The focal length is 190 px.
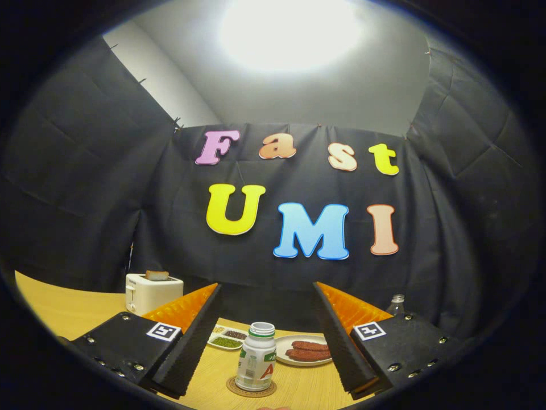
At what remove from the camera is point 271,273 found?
2.696 ft

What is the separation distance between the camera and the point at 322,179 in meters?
1.001

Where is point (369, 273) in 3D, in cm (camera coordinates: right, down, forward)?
(45.9, 36.4, 73.8)

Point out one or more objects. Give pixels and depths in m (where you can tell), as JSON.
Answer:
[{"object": "bottle", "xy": [256, 357]}, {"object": "table", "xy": [71, 308]}, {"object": "white toaster", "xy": [151, 291], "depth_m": 0.441}, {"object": "round coaster", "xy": [251, 393]}]

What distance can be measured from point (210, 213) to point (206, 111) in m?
2.158

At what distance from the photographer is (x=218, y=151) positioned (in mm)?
1240

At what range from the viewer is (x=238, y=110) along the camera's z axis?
2317 millimetres

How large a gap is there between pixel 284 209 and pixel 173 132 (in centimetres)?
129.1

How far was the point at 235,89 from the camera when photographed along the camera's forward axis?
6.514 ft

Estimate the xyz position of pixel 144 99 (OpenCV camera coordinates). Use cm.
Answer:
(-98.1, -95.1, 95.1)

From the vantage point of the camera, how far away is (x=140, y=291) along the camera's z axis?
41.3 cm

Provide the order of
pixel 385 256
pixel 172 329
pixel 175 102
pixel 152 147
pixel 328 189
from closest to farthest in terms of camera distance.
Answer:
pixel 172 329
pixel 385 256
pixel 328 189
pixel 152 147
pixel 175 102

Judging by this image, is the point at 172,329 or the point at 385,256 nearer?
the point at 172,329

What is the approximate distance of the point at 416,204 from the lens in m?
0.806

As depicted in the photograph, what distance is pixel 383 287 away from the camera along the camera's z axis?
691 millimetres

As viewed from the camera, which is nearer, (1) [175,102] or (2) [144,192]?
(2) [144,192]

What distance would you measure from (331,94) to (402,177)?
163.5 cm

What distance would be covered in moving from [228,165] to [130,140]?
0.775 m
